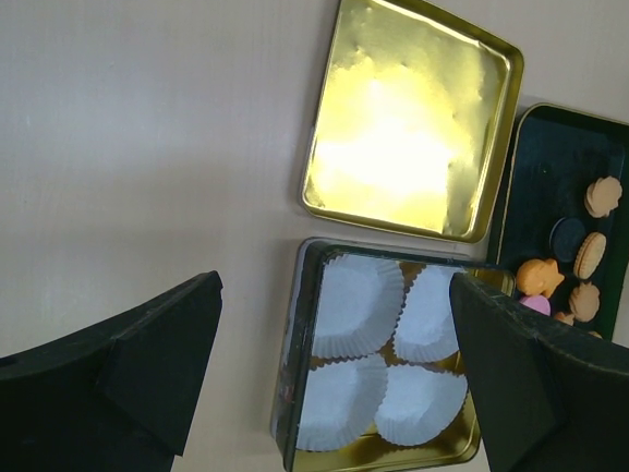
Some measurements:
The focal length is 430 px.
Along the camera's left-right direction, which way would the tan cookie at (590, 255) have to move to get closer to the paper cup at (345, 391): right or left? left
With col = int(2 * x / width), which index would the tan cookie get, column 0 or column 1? column 1
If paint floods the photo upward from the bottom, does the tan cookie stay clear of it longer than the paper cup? yes
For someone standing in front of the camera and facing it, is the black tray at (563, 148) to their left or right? left
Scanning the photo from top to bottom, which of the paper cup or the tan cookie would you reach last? the paper cup
